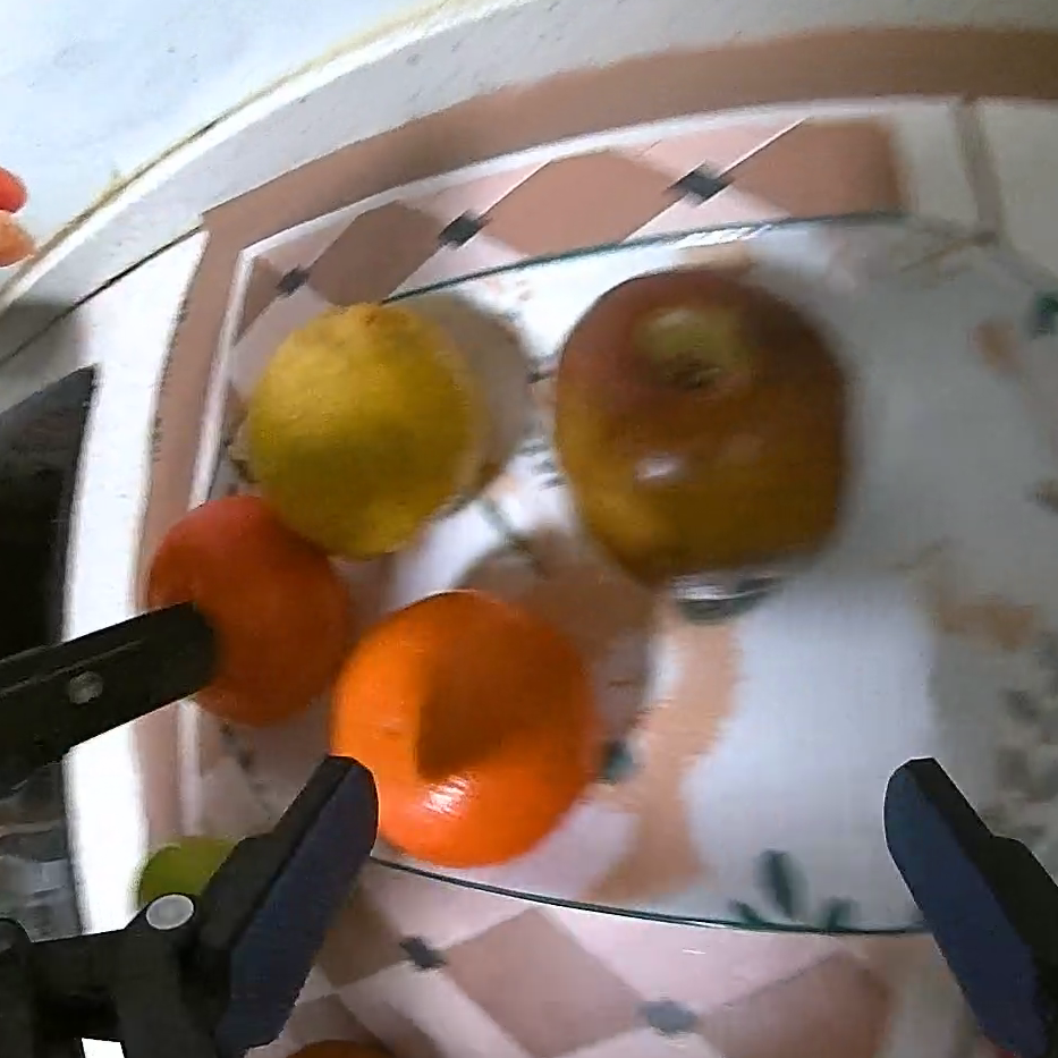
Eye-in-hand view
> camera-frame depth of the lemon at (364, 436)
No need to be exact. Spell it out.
fourteen centimetres
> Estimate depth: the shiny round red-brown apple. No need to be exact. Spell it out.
eleven centimetres
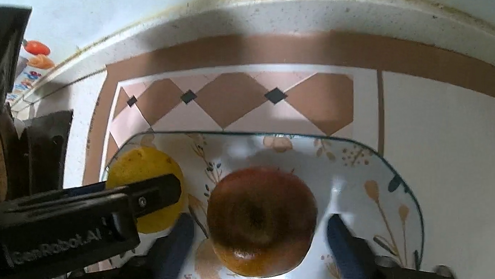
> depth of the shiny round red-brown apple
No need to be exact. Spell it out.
ten centimetres
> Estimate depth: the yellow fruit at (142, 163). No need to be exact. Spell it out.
thirteen centimetres
